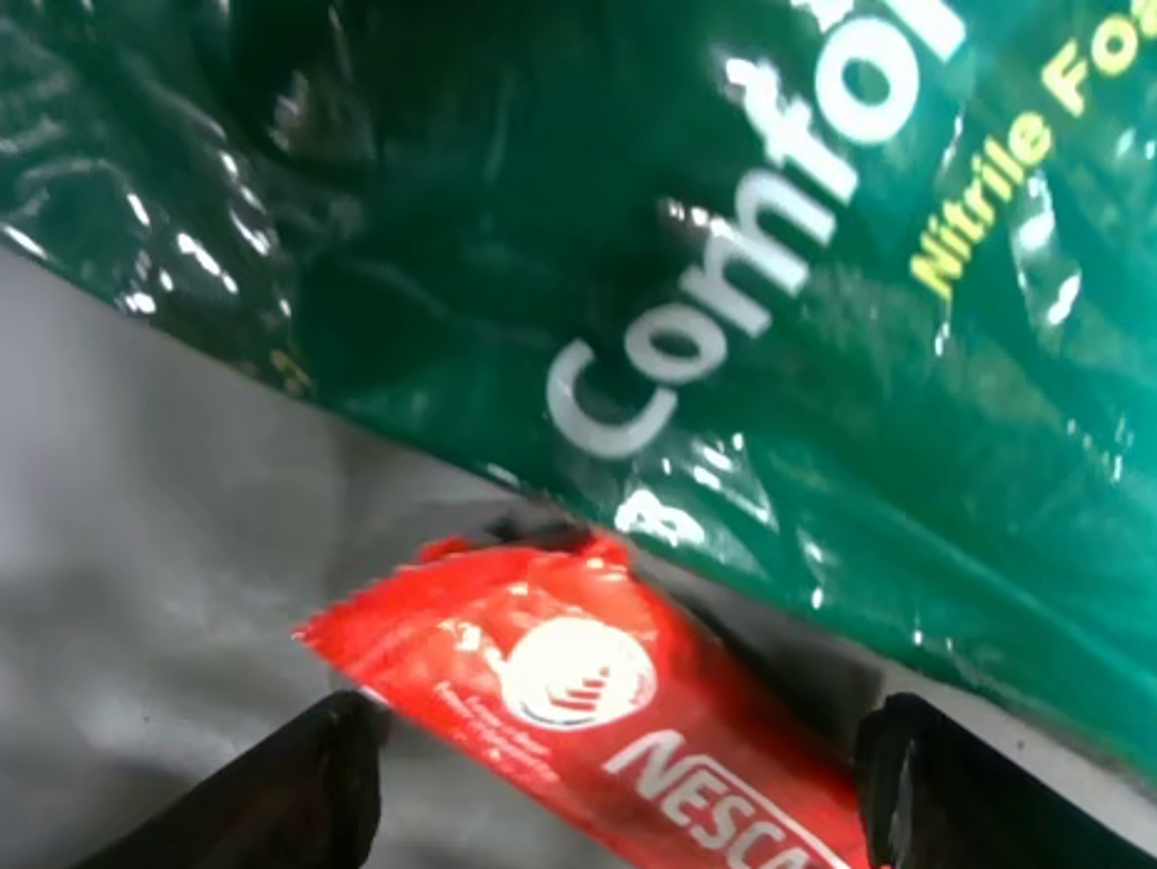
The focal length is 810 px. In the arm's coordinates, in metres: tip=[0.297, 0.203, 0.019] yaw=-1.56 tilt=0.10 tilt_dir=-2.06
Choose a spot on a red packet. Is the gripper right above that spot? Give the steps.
Red packet: pixel (518, 646)
Where the gripper would land: (620, 735)
Offset right in the image ≈ -0.011 m
Offset up in the image ≈ 0.022 m
Image right, in the arm's axes = (cos(yaw), sin(yaw)) = (cos(-1.56), sin(-1.56)) = (0.011, -1.000)
Image up, in the arm's axes = (-sin(yaw), cos(yaw)) = (1.000, 0.011)
Move = offset right × image right + offset up × image up = -0.011 × (0.011, -1.000) + 0.022 × (1.000, 0.011) = (0.022, 0.011) m
Target = tip + move = (0.297, 0.203) + (0.022, 0.011) = (0.319, 0.214) m
Length of the move = √(0.022² + 0.011²) = 0.025 m
Lined up (within 0.02 m)? 0.025 ≥ 0.02, so no
